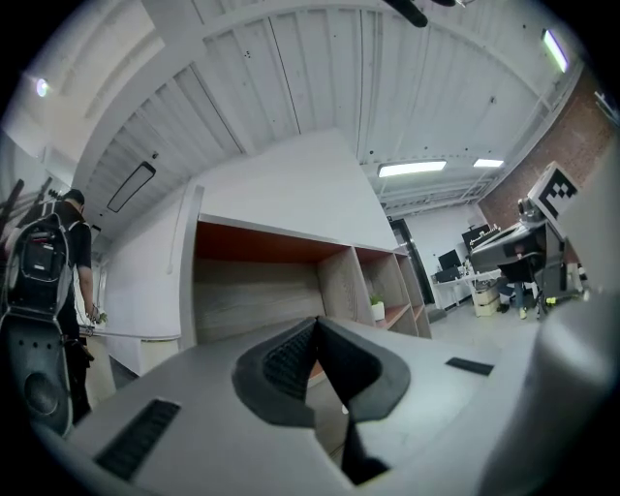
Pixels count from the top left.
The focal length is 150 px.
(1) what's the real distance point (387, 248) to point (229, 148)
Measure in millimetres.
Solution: 1962
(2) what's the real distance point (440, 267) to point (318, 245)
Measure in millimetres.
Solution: 4271
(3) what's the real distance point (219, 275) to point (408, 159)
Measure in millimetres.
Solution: 2999
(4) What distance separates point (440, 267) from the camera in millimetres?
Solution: 3024
